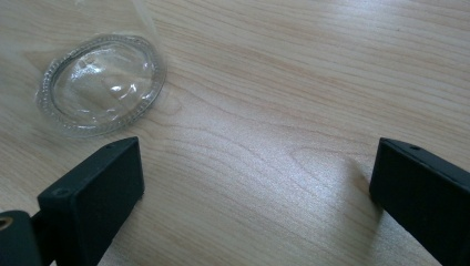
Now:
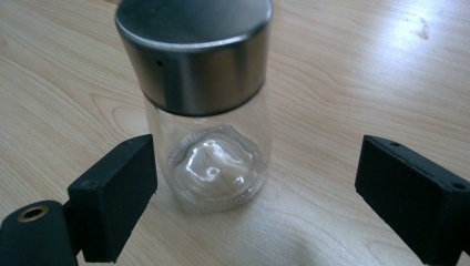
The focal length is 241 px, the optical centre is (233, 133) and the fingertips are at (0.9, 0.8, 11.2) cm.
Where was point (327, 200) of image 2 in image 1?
[245, 105]
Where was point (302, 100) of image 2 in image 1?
out of view
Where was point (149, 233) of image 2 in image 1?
[1, 174]
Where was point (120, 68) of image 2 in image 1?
out of view
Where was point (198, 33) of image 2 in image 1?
out of view
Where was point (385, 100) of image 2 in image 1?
out of view
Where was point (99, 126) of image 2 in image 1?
out of view
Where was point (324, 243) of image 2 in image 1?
[236, 157]
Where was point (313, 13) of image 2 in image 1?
out of view
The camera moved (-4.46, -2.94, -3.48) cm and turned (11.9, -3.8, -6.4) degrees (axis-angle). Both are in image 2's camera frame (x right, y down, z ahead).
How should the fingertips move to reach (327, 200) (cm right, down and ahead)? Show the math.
In image 1: (245, 105)
Lens distortion: small
Without the rotation = (245, 105) rotated by (-11.9, 3.8, 6.4) degrees = (261, 158)
Disparity in x = 261 - 327 = -66 px
Pixels from centre = 261 - 233 = 28 px
Depth = (focal length · move right - pixels from centre · move ahead) / disparity = (241 · (-4.46) - 28 · (-3.48)) / (-66) = (-1074.86 - (-97.44)) / (-66) = -977.42 / (-66) = 14.8 cm
Right of the camera = (x - centre x) · depth / focal length = (327 - 233) · 14.8 / 241 = 5.8 cm
Down from the camera = (y - centre y) · depth / focal length = (200 - 133) · 14.8 / 241 = 4.1 cm
From the fingertips = (right, down, depth) - fingertips = (5.8, 4.1, 14.8) - (0.9, 0.8, 11.2) = (4.9, 3.3, 3.6) cm
If I closed now, would that point be between the fingertips? no
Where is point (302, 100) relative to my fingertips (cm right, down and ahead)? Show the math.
In image 1: out of view, so can't triangulate
Estimated depth ≈ 19.6 cm
Right of the camera = (x - centre x) · depth / focal length = (302 - 233) · 19.6 / 241 = 5.6 cm
Down from the camera = (y - centre y) · depth / focal length = (100 - 133) · 19.6 / 241 = -2.7 cm
From the fingertips = (right, down, depth) - fingertips = (5.6, -2.7, 19.6) - (0.9, 0.8, 11.2) = (4.7, -3.5, 8.4) cm
If I closed now, would that point be between the fingertips? no
